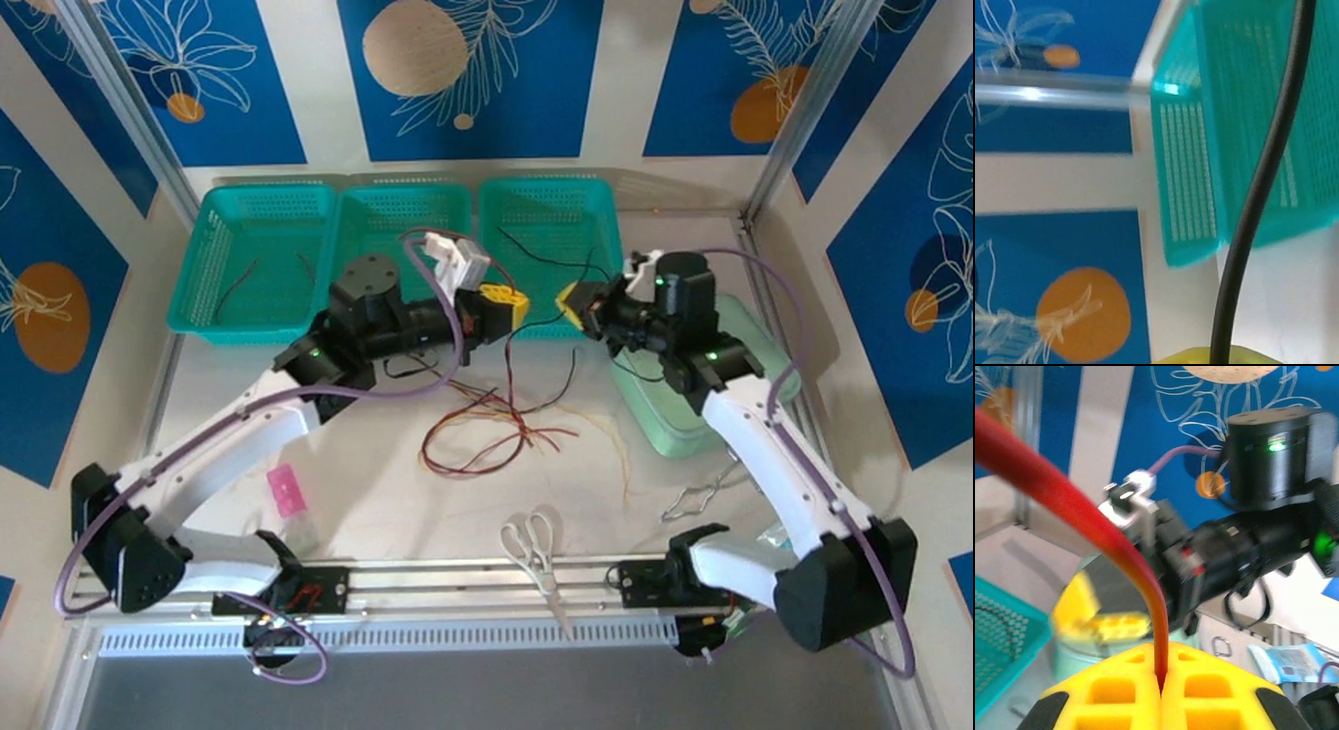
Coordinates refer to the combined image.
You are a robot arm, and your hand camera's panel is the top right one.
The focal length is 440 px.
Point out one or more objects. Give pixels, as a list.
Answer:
- black cable [1267,156]

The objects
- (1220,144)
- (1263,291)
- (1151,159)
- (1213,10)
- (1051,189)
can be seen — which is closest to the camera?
(1220,144)

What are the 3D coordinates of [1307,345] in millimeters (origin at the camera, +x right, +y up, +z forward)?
(190, -206, 527)

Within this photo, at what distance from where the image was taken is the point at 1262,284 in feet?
2.102

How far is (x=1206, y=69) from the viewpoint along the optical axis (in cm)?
56.5

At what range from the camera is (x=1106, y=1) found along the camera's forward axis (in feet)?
2.227

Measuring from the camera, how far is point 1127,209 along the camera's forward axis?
858mm

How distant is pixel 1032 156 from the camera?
84.6cm

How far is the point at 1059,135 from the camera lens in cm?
87.0

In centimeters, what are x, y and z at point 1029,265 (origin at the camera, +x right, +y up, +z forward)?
(-21.7, -14.5, 78.6)

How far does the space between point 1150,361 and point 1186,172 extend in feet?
1.128

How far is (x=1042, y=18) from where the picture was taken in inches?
27.90

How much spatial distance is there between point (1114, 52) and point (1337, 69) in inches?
17.36

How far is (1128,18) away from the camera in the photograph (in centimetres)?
71.7

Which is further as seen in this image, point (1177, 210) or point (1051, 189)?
point (1051, 189)

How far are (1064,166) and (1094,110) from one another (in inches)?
5.21

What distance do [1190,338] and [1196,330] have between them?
18 millimetres

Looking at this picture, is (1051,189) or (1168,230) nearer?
(1168,230)
